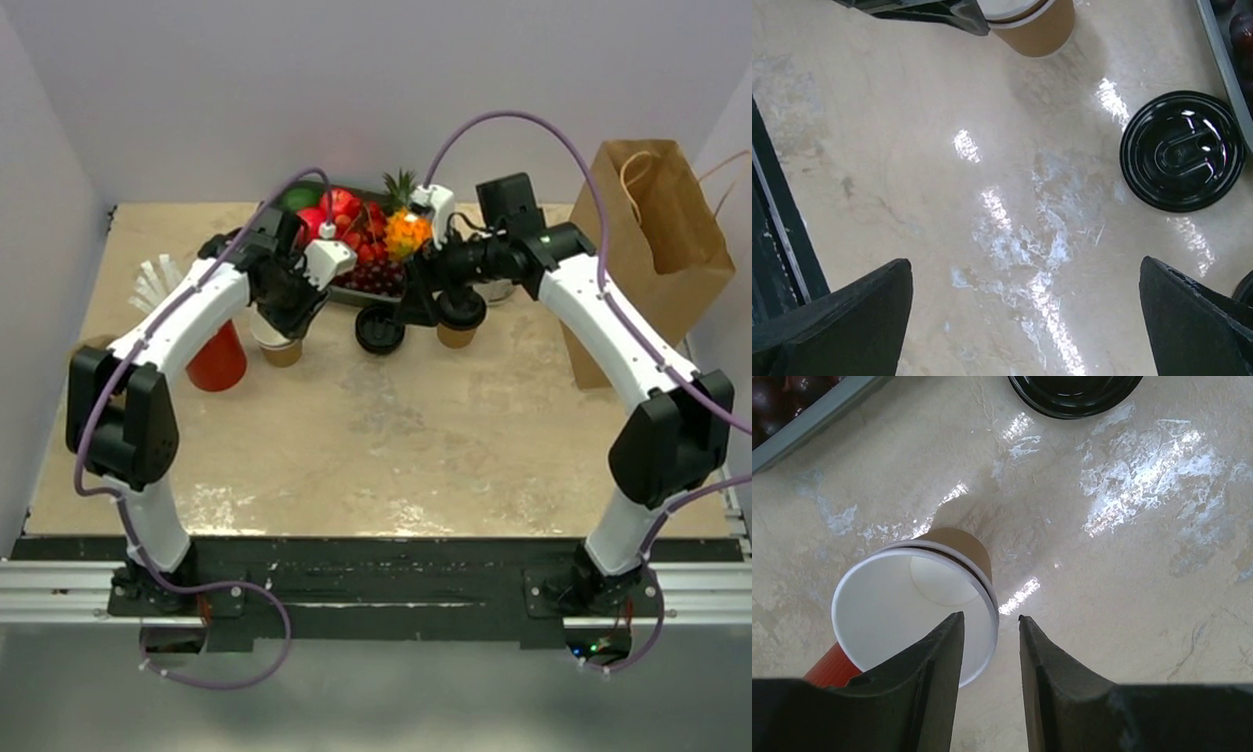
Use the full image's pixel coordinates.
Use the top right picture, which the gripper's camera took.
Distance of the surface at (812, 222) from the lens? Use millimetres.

It's about 472 mm away.

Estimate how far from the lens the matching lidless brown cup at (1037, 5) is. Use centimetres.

That's 29.9 cm.

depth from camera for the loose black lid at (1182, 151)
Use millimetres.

The depth is 322 mm.

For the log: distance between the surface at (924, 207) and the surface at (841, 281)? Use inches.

roughly 4.9 in

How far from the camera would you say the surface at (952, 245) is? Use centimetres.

Somewhere near 40.8 cm.

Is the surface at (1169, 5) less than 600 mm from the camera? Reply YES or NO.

YES

